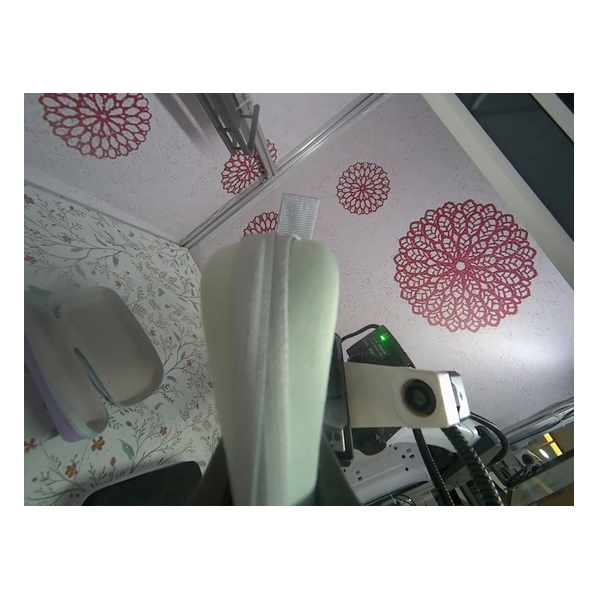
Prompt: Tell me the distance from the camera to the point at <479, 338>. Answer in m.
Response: Approximately 0.75 metres.

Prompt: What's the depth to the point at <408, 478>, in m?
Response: About 0.06 metres from the camera.

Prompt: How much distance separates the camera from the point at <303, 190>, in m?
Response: The camera is 0.81 metres from the point at <303, 190>.

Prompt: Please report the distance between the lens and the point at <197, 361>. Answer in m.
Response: That's 0.52 metres.

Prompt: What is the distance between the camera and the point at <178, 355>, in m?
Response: Looks like 0.48 metres.

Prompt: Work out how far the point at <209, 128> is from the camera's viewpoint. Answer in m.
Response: Its depth is about 0.54 metres.

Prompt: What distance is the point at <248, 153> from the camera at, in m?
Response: About 0.54 metres.

